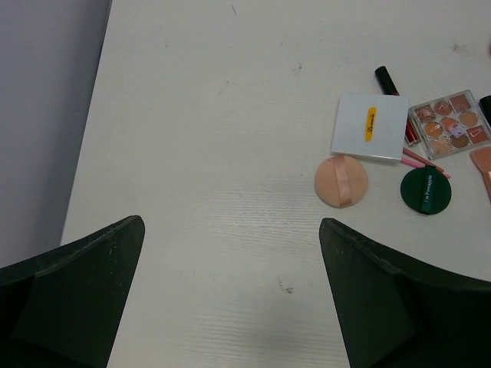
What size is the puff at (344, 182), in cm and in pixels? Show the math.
Real size: about 5.8 cm
Endpoints: (314, 182), (367, 182)
Size in the image = 367 - 314 = 53 px
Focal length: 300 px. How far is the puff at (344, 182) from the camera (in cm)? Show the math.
Distance = focal length * real size / size in the image = 300 * 5.8 / 53 = 32.8 cm
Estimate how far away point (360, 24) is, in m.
0.385
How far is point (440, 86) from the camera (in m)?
0.352
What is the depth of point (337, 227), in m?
0.126
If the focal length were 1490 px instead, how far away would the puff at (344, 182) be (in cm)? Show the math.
Distance = focal length * real size / size in the image = 1490 * 5.8 / 53 = 163.1 cm
